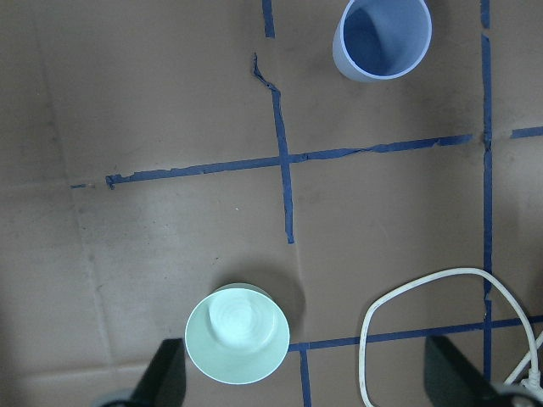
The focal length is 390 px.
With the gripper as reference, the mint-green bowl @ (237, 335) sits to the left.
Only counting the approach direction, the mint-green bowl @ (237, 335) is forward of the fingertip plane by 32.1 centimeters.
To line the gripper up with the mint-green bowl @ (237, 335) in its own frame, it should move 5.9 centimeters left and 13.8 centimeters down.
